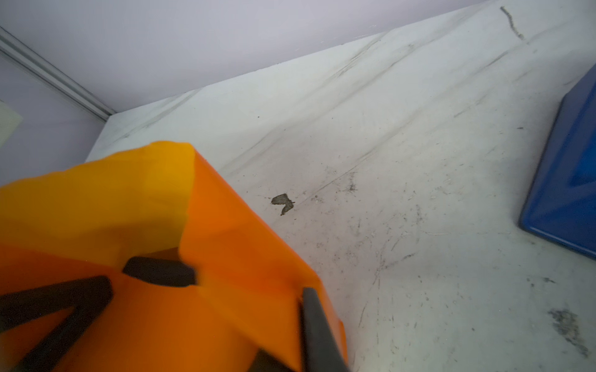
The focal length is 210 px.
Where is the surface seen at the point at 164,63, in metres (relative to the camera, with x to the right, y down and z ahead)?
(-0.285, -0.246, 0.439)

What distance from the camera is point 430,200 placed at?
219mm

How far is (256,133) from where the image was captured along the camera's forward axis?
13.46 inches

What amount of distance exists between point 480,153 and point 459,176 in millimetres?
34

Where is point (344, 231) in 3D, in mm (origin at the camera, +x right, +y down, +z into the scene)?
(51, 46, 235)

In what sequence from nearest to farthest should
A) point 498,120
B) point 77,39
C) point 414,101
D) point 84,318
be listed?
point 84,318
point 498,120
point 414,101
point 77,39

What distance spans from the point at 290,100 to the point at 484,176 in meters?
0.269

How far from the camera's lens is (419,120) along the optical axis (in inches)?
10.18

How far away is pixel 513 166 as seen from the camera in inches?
8.19

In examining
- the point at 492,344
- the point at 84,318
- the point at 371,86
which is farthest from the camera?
the point at 371,86

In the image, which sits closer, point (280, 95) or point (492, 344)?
point (492, 344)

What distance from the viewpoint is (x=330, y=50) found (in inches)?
14.45

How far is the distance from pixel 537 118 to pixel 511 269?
5.97 inches

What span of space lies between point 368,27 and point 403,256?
1.152 feet

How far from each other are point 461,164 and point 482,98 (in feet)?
0.290

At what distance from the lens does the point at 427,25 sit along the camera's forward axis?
318mm

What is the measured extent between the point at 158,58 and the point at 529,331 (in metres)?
0.642

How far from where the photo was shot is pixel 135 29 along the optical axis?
1.256 ft

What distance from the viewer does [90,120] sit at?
535mm

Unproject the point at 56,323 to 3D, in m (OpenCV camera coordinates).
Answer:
(-0.117, 0.063, 0.102)

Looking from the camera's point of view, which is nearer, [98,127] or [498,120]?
[498,120]

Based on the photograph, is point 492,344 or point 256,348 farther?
point 492,344

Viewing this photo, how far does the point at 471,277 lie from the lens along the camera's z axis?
0.607 ft
